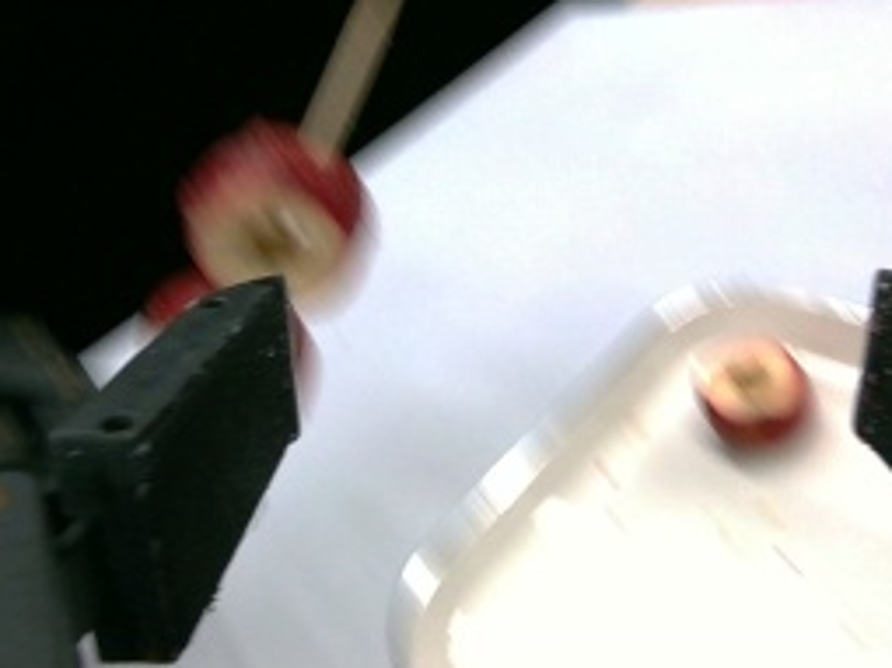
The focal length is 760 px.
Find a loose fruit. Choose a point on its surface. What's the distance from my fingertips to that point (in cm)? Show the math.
Where the fingertips would meet: pixel (569, 309), depth ≈ 11.2 cm
Loose fruit: pixel (753, 386), depth ≈ 20.5 cm
Forward = object depth - fingertip depth = 20.5 - 11.2 = 9.3 cm
Right of the fingertips ≈ 5.7 cm
Down from the fingertips ≈ 2.6 cm
Total distance = √(forward² + right² + down²) = √(9.3² + 5.7² + 2.6²) = 11.2 cm
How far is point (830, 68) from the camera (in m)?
0.364
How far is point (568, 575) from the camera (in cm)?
20.4
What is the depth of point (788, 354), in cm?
22.8
